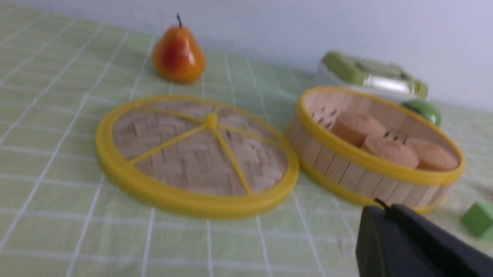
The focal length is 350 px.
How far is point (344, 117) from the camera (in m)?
0.432
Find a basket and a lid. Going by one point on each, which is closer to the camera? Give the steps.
Basket: pixel (362, 177), depth ~ 37.1 cm
Lid: pixel (362, 71), depth ~ 57.5 cm
Comparison: 37.1 < 57.5
Answer: basket
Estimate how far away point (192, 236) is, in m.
0.286
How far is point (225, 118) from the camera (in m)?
0.411
